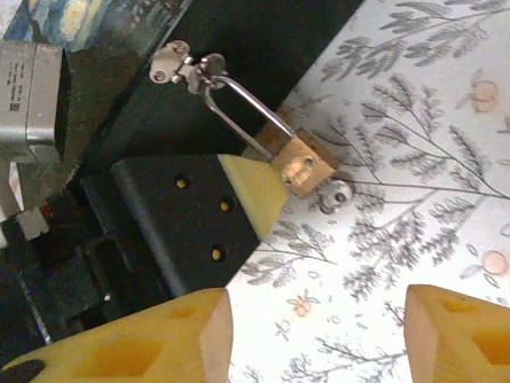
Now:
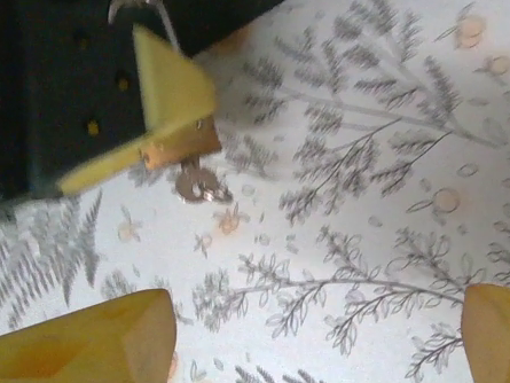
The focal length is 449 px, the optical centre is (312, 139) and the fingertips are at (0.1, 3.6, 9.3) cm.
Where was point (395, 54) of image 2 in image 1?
[421, 128]
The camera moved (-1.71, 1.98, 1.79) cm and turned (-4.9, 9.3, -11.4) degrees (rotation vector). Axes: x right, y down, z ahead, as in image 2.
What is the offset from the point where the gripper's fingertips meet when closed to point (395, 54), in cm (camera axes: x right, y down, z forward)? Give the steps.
In image 1: (421, 128)
Lens distortion: small
Without the rotation = (421, 128) rotated by (4.9, -9.3, 11.4) degrees = (351, 105)
Parallax in y = 105 - 54 = 51 px
Pixels from centre = 105 - 139 = -34 px
Depth = (focal length × move down - pixels from centre × move ahead) / parallax = (449 × 1.98 - (-34) × 1.79) / 51 = (889.02 - (-60.86)) / 51 = 949.88 / 51 = 18.6 cm
Right of the camera = (x - centre x) × depth / focal length = (395 - 312) × 18.6 / 449 = 3.4 cm
Down from the camera = (y - centre y) × depth / focal length = (54 - 139) × 18.6 / 449 = -3.5 cm
Offset = (right, down, depth) - fingertips = (3.4, -3.5, 18.6) - (0.1, 3.6, 9.3) = (3.3, -7.1, 9.3) cm
If I closed now, would that point be between the fingertips? no
